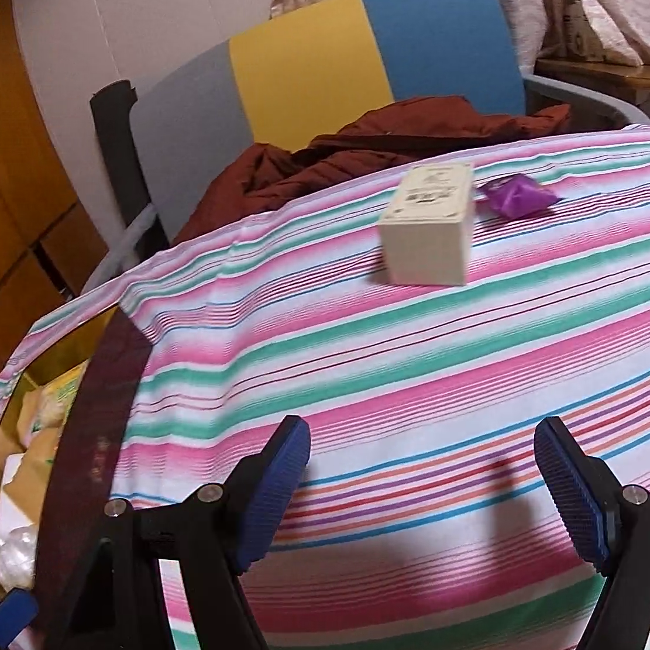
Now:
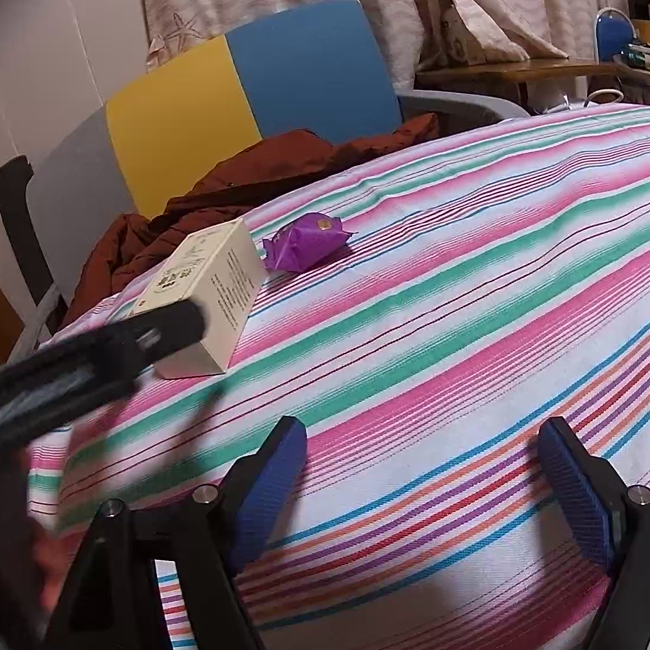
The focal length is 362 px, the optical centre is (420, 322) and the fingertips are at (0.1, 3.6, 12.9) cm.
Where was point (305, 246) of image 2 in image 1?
[525, 198]
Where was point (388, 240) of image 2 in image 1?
[582, 210]
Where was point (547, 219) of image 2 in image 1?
out of view
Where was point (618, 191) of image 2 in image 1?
out of view
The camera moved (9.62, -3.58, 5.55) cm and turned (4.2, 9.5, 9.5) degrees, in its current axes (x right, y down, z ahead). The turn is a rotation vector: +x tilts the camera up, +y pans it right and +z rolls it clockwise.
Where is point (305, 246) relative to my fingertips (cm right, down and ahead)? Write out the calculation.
In image 1: (525, 198)
Lens distortion: too large to triangulate
Estimated depth ≈ 22.2 cm
Right of the camera ≈ -7.5 cm
Down from the camera ≈ -4.9 cm
Offset = (right, down, depth) − fingertips = (-7.5, -4.9, 22.2) − (0.1, 3.6, 12.9) = (-7.6, -8.5, 9.3) cm
Would closing now pinch that exact spot? no
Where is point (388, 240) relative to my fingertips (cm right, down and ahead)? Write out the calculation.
In image 1: (582, 210)
Lens distortion: too large to triangulate
Estimated depth ≈ 24.2 cm
Right of the camera = (x − centre x) × depth / focal length = (388 − 420) × 24.2 / 362 = -2.1 cm
Down from the camera = (y − centre y) × depth / focal length = (240 − 322) × 24.2 / 362 = -5.5 cm
Offset = (right, down, depth) − fingertips = (-2.1, -5.5, 24.2) − (0.1, 3.6, 12.9) = (-2.2, -9.1, 11.3) cm
Would closing now pinch that exact spot? no
